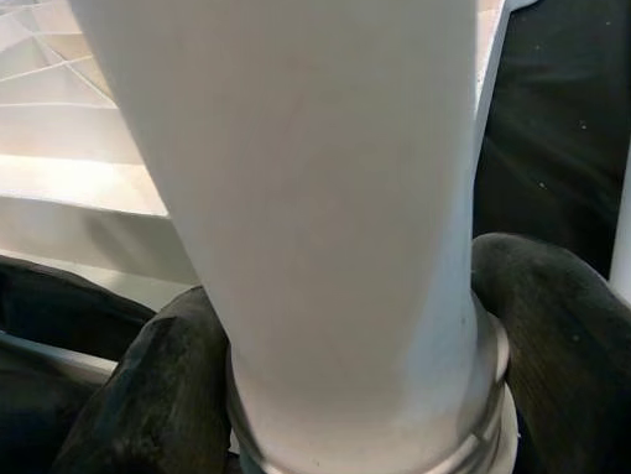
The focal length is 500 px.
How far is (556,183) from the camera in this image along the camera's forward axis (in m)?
0.21

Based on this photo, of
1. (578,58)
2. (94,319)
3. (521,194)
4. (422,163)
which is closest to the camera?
(422,163)

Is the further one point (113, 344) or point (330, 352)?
point (113, 344)

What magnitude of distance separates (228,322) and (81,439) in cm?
2.2

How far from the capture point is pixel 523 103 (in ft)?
0.84

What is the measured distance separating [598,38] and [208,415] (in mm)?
335

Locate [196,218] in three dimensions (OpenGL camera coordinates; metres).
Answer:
(-0.013, 0.002, -0.055)

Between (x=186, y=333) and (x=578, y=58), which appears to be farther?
(x=578, y=58)

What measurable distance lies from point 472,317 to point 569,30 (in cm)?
31.5

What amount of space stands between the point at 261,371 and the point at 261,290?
15mm

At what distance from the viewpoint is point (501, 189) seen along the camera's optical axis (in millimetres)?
207

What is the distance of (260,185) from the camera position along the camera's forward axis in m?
0.05

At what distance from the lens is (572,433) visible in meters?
0.06

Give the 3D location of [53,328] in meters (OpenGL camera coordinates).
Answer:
(-0.073, -0.026, -0.139)

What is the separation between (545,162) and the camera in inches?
8.69

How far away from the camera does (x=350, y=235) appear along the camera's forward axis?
0.175 feet

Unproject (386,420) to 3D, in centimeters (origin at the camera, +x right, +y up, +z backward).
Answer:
(1.0, -2.5, -6.8)

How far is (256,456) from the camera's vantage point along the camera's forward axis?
7.4 cm

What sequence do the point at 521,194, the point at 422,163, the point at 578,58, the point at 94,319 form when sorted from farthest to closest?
the point at 578,58 > the point at 521,194 > the point at 94,319 > the point at 422,163

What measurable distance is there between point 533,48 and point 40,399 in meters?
0.31

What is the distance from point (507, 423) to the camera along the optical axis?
0.08m

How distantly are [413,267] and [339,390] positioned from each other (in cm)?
2.0

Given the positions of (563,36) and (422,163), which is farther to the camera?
(563,36)
